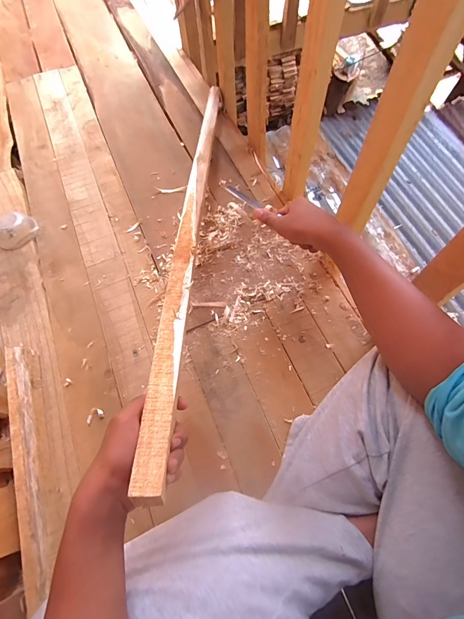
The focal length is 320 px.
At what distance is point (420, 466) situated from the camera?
37.6cm

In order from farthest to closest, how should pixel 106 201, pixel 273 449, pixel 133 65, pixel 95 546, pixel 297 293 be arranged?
pixel 133 65 → pixel 106 201 → pixel 297 293 → pixel 273 449 → pixel 95 546

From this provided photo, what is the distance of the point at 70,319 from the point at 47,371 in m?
0.113

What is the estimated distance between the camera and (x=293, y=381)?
1.996 feet

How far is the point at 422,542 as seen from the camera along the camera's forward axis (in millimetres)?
360

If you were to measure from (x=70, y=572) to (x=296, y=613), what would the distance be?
252mm

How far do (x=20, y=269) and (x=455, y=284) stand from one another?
0.847m

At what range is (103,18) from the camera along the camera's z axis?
1217 mm

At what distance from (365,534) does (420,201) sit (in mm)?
1422

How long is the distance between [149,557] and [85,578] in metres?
0.109

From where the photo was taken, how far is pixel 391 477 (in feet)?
1.280

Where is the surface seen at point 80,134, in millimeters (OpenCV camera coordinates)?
(-447, -516, 936)

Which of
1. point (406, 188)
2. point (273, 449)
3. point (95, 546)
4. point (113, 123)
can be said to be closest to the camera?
point (95, 546)

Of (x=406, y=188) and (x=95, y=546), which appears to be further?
(x=406, y=188)

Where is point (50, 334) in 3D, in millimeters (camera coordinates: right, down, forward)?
(-377, 52, 659)

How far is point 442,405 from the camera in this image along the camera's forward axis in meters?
0.334

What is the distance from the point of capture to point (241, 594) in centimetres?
33.6

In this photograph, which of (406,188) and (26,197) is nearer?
(26,197)

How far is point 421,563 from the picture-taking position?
356mm

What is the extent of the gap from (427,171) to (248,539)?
165.6 centimetres

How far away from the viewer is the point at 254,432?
0.569 m

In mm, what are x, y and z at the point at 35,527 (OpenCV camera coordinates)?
(-295, 327, 476)

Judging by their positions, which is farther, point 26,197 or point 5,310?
point 26,197
